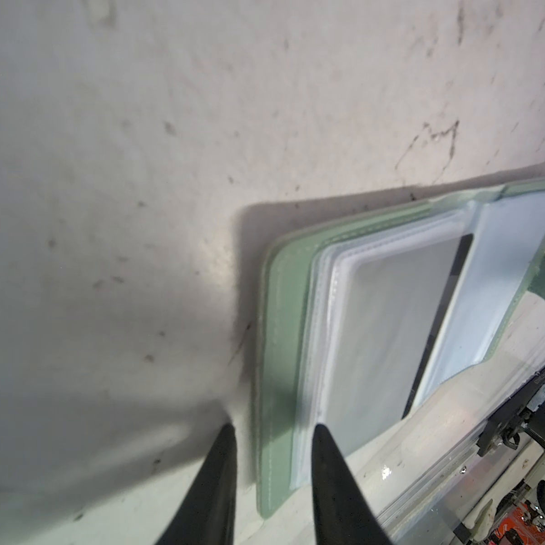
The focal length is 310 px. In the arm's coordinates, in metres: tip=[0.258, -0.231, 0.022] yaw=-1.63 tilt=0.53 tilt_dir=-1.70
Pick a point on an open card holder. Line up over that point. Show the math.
Open card holder: pixel (391, 329)
Spot straight below the gripper: (273, 429)
Gap right in the image ≈ 0.049 m
Gap up in the image ≈ 0.019 m
Image right, in the arm's axes = (cos(yaw), sin(yaw)) = (cos(-1.63), sin(-1.63)) = (-0.059, -0.998)
Image up, in the arm's axes = (-sin(yaw), cos(yaw)) = (0.998, -0.059)
Move = gap right · image right + gap up · image up = 0.049 · (-0.059, -0.998) + 0.019 · (0.998, -0.059) = (0.016, -0.050) m
Target = tip + move = (0.258, -0.231) + (0.016, -0.050) = (0.274, -0.281) m
Length of the move = √(0.016² + (-0.050)²) = 0.052 m
Lined up before the move (within 0.02 m)? 0.052 ≥ 0.02, so no
